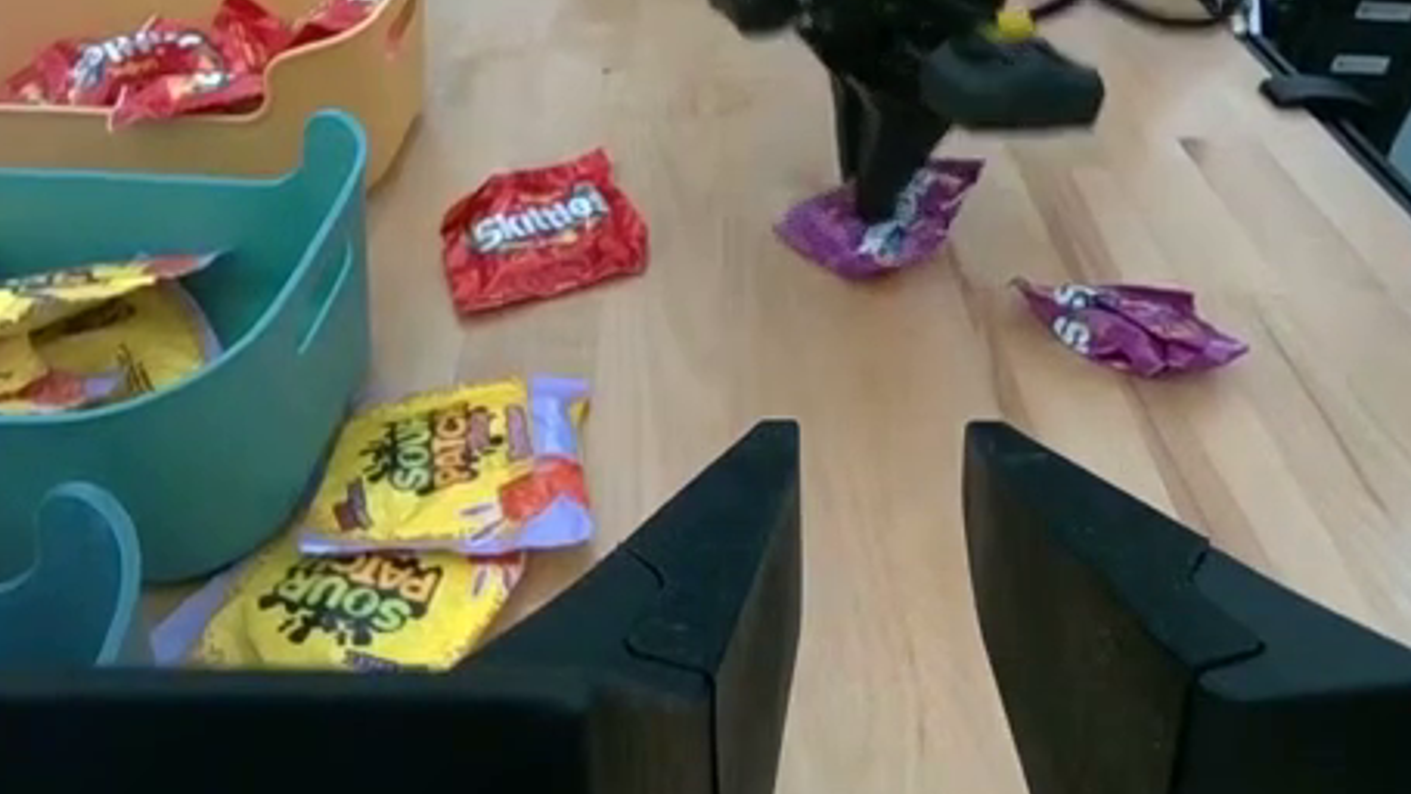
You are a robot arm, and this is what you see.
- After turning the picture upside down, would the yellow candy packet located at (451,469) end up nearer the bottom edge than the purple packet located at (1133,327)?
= no
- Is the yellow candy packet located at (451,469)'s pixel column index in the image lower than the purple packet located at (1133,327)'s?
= yes
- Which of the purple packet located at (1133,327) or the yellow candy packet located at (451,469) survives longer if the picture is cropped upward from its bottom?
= the purple packet
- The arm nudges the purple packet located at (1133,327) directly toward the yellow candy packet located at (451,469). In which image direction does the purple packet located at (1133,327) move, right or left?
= left
